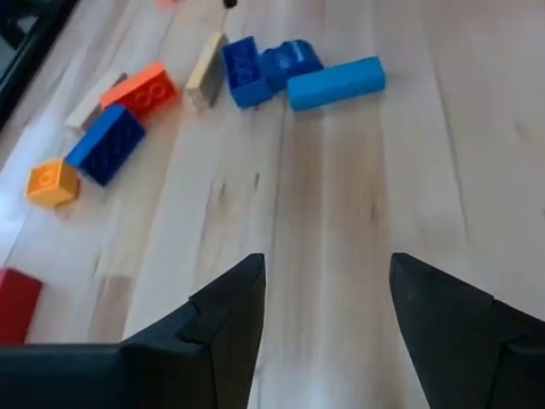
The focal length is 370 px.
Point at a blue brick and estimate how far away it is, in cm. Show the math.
Location: (103, 148)
Opposite edges: (84, 173), (131, 115)
Size in pixels = √((131 - 84)² + (173 - 115)²) = 75 px
True size ≈ 6.3 cm
Distance = focal length × true size / size in pixels = 370 × 6.3 / 75 = 31.1 cm
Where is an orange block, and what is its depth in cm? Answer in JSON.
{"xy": [147, 91], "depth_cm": 33.2}
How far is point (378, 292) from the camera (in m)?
0.213
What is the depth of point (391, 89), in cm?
28.9
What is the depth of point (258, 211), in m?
0.262
